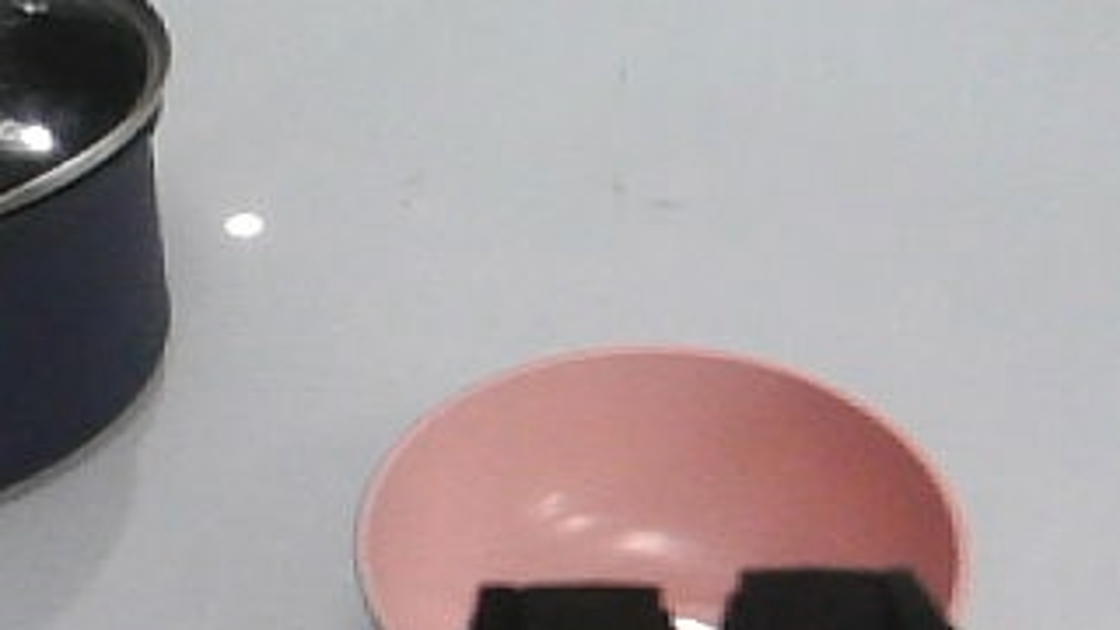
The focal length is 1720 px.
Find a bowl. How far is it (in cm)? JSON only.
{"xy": [673, 470], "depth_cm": 44.1}
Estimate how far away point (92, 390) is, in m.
0.467
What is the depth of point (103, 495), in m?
0.468
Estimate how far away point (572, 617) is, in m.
0.106
